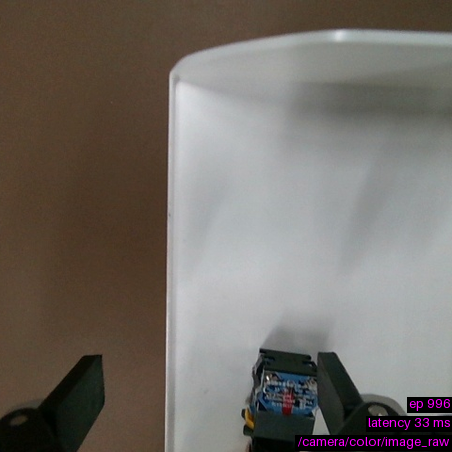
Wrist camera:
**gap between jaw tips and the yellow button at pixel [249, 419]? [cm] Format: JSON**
{"value_cm": 13.0}

